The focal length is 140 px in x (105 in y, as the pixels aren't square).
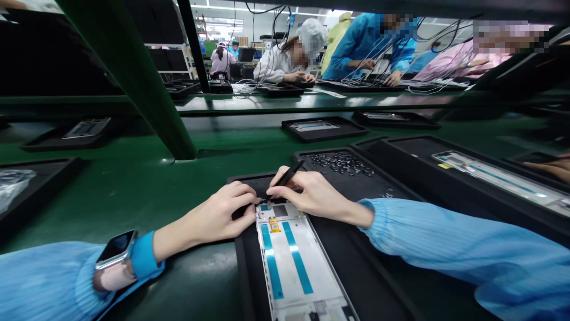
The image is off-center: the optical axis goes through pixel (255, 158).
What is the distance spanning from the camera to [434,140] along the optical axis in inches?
13.01

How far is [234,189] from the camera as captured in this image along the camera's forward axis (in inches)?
7.74

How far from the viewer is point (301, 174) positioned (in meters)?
0.175

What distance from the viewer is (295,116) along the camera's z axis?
4.046 feet

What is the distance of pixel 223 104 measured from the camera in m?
0.832

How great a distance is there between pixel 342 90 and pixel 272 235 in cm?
132.1

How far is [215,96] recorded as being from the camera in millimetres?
776

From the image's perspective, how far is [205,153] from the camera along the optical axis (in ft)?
1.134

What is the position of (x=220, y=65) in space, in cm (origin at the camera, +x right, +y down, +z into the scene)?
(-68.9, -244.2, 276.7)

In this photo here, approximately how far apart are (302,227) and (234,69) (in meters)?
3.392

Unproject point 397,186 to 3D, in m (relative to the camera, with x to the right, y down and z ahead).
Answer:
(0.272, 0.070, 0.266)

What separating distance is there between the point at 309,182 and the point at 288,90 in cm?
84.4

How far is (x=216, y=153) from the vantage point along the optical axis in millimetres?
346

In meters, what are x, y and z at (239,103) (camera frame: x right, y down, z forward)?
(-0.090, -0.421, 0.804)

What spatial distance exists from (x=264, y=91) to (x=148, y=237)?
904mm

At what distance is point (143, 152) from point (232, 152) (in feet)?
0.727

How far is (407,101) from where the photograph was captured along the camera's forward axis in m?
1.129
